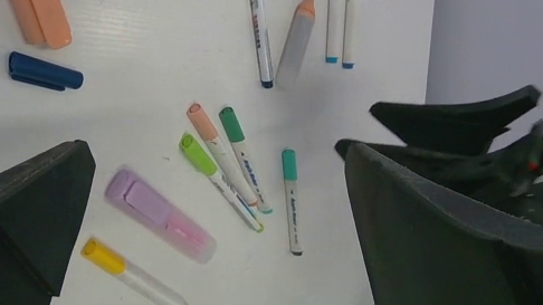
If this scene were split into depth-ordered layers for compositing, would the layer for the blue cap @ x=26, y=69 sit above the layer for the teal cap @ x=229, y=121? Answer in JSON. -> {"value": "yes"}
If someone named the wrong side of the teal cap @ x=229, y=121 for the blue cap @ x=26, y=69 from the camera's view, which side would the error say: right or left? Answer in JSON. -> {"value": "right"}
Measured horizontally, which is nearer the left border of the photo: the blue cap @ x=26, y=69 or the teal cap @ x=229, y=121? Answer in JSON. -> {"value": "the blue cap"}
